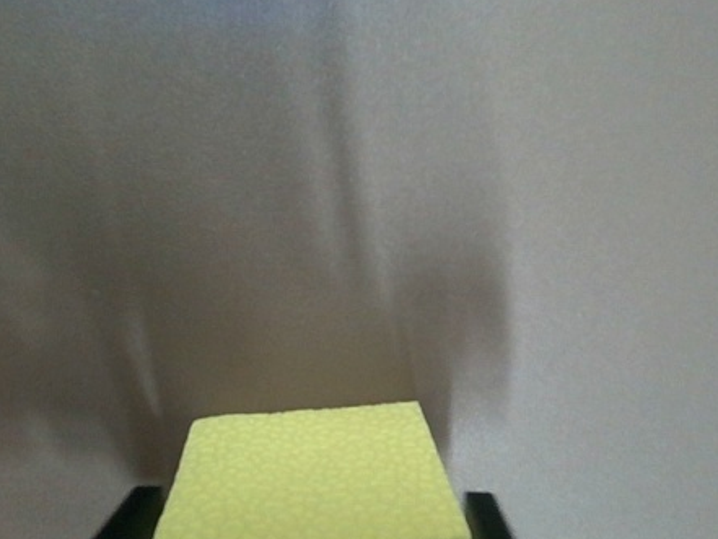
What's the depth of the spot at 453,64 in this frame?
14.9cm

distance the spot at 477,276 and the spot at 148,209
8.2cm

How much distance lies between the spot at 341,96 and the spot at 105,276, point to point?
7.1cm

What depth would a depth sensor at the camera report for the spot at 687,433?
17.6cm

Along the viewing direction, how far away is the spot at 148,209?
15.0cm

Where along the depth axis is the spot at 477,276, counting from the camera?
16.1cm

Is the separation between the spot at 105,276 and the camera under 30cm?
yes

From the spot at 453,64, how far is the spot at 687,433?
12.1cm

